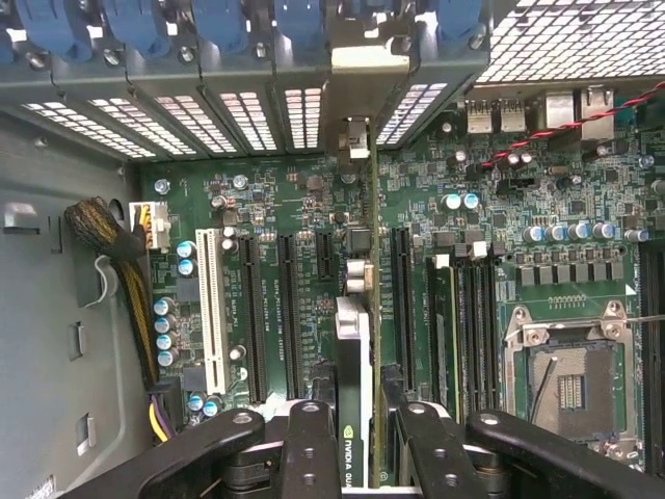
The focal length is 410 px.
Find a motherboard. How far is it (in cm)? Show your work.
Position in the image: (506, 286)
Opposite edges: (154, 296), (639, 296)
Span in the image = 639 - 154 = 485 px
True span ≈ 27.3 cm
Depth = focal length × true span / span in the image = 410 × 27.3 / 485 = 23.1 cm
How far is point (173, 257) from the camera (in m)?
0.220
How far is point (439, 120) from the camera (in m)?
0.217
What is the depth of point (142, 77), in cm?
11.2
